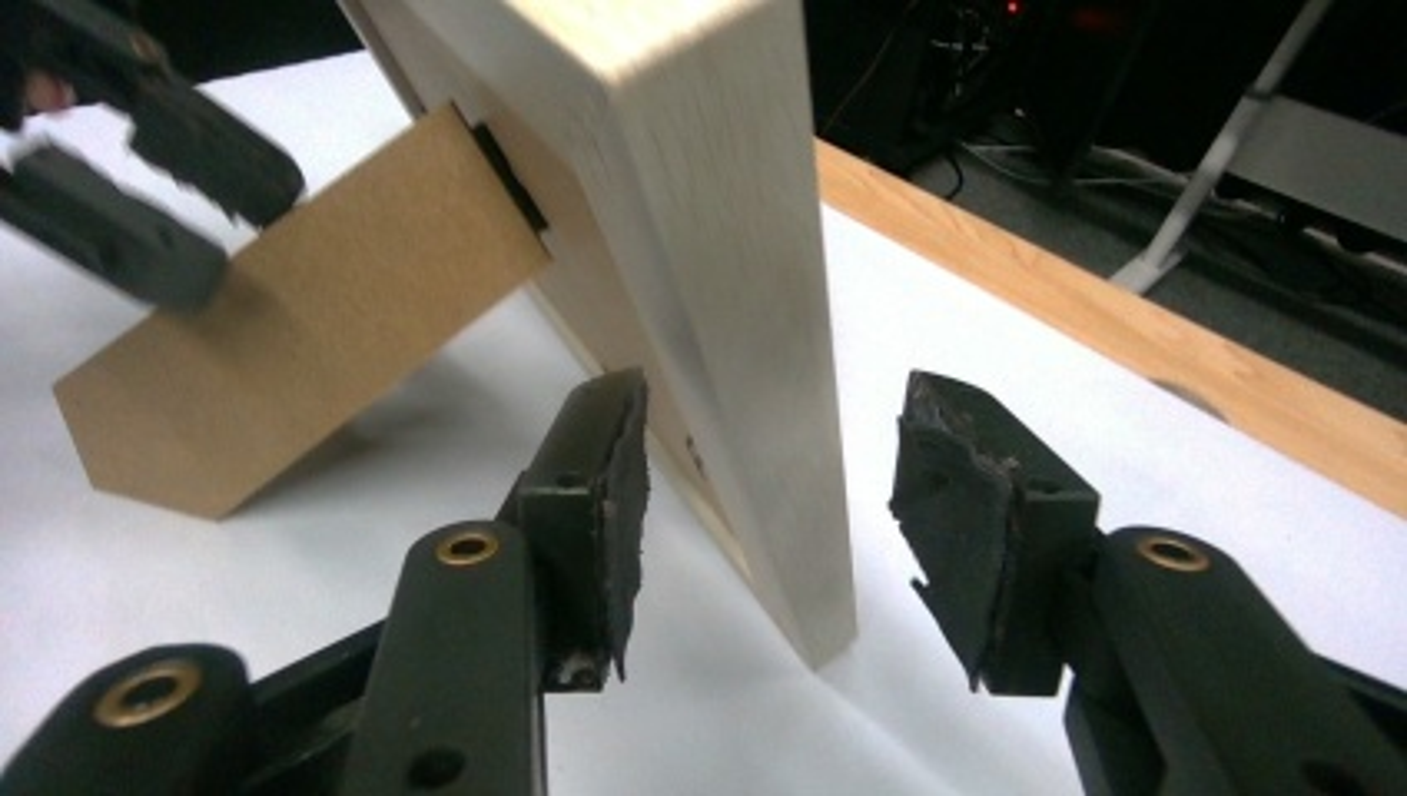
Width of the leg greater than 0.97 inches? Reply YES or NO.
YES
